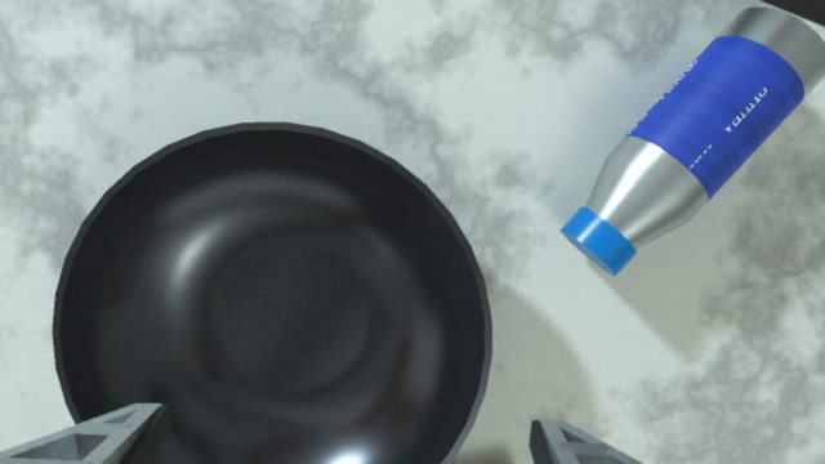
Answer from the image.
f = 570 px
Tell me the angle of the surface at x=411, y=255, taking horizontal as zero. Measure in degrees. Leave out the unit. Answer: 37
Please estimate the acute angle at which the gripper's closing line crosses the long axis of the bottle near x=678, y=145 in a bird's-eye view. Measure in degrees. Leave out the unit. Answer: 51
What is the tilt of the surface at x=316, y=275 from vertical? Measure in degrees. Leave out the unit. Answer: 90
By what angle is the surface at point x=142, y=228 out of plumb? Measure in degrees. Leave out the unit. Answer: 42
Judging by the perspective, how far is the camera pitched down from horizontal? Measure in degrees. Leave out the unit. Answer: 84
